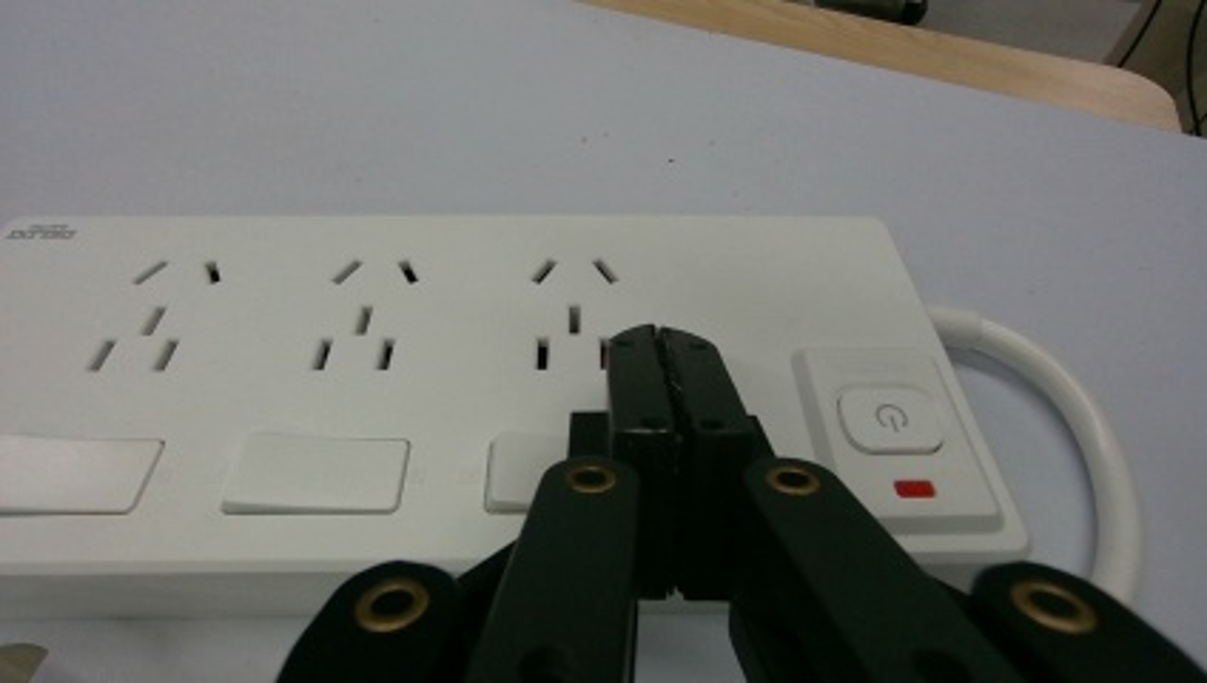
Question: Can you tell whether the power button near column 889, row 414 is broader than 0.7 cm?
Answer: Yes.

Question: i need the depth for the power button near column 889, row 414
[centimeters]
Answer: The camera sees the power button near column 889, row 414 at a depth of 11.3 cm.

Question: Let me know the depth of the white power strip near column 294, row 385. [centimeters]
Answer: From where the picture was taken, the white power strip near column 294, row 385 is about 11.8 cm away.

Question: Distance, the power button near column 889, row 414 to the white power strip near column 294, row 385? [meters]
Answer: Taking depth into account, the power button near column 889, row 414 and the white power strip near column 294, row 385 are 0.112 m apart.

